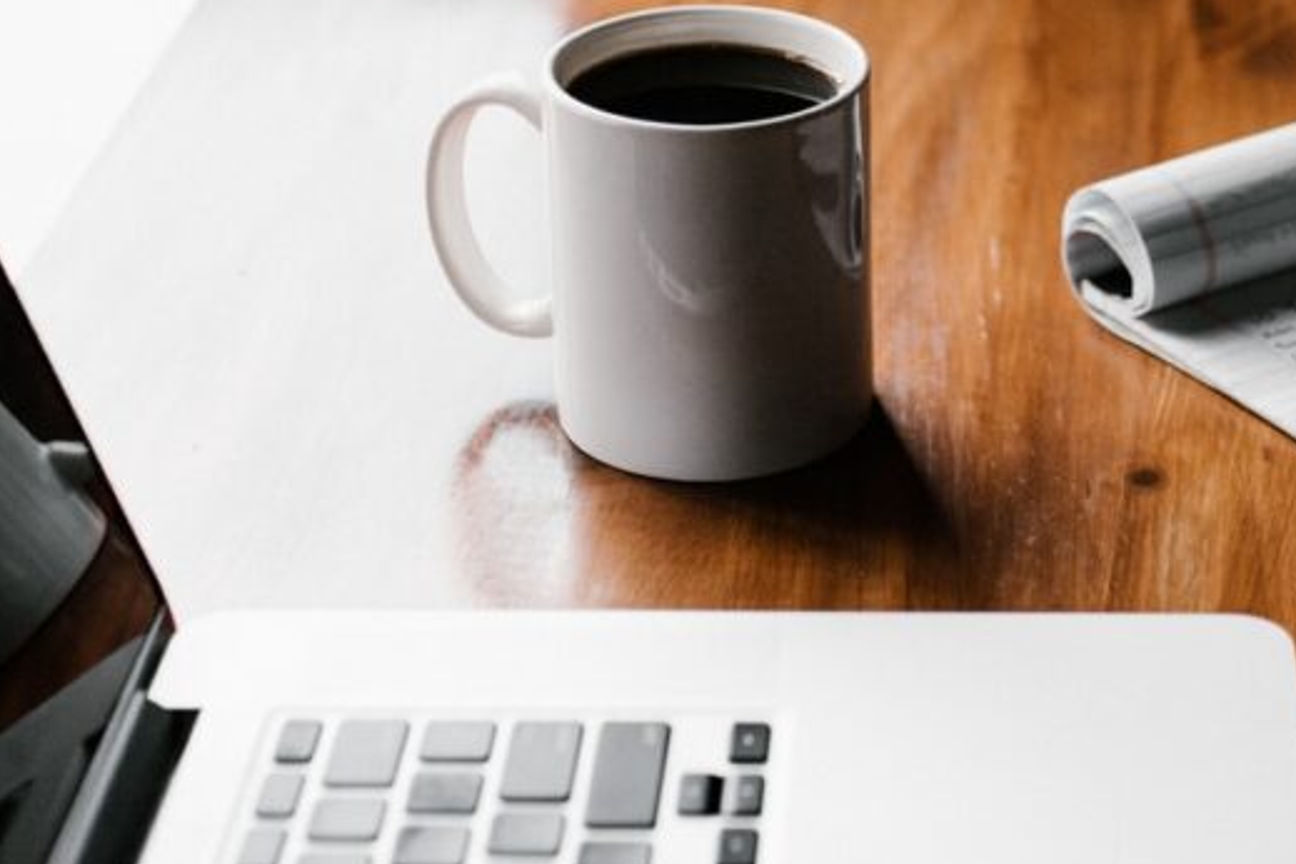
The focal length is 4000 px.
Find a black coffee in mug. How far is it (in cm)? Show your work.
Pixel: (702, 83)
Edges: (570, 88), (837, 88)
Size in pixels = 837 − 570 = 267 px
Physical size ≈ 6.5 cm
Depth = focal length × physical size ÷ size in pixels = 4000 × 6.5 ÷ 267 = 97.4 cm
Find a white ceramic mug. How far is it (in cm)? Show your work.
Pixel: (687, 253)
Edges: (598, 26), (772, 470)
Size in pixels = √((772 − 598)² + (470 − 26)²) = 477 px
Physical size ≈ 11.4 cm
Depth = focal length × physical size ÷ size in pixels = 4000 × 11.4 ÷ 477 = 95.6 cm
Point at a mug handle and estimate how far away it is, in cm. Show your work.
Pixel: (458, 208)
Edges: (473, 83), (490, 323)
Size in pixels = √((490 − 473)² + (323 − 83)²) = 241 px
Physical size ≈ 6.0 cm
Depth = focal length × physical size ÷ size in pixels = 4000 × 6.0 ÷ 241 = 99.6 cm
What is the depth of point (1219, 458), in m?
0.994
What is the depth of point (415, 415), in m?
1.008
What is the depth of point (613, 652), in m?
0.904
